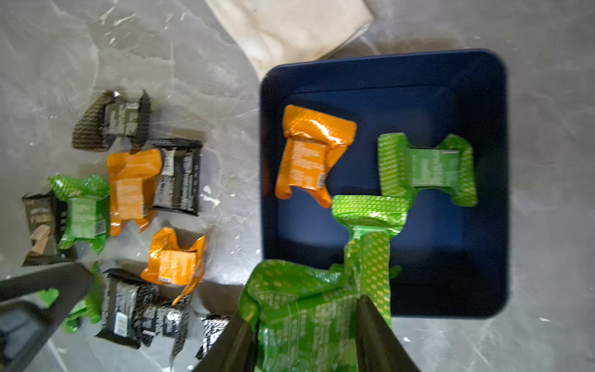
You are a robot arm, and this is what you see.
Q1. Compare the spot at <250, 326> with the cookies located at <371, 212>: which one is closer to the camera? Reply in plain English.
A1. Weighing the spot at <250, 326> against the cookies located at <371, 212> for camera distance, the nearer is the spot at <250, 326>.

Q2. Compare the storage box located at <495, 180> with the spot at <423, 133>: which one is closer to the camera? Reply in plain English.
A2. Weighing the storage box located at <495, 180> against the spot at <423, 133> for camera distance, the nearer is the storage box located at <495, 180>.

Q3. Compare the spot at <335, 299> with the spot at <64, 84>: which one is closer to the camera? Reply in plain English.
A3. Weighing the spot at <335, 299> against the spot at <64, 84> for camera distance, the nearer is the spot at <335, 299>.

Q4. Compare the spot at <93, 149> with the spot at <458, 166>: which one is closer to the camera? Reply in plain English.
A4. Weighing the spot at <93, 149> against the spot at <458, 166> for camera distance, the nearer is the spot at <458, 166>.

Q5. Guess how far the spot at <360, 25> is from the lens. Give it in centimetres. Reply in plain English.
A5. Seen from the camera, the spot at <360, 25> lies at a depth of 21.2 cm.

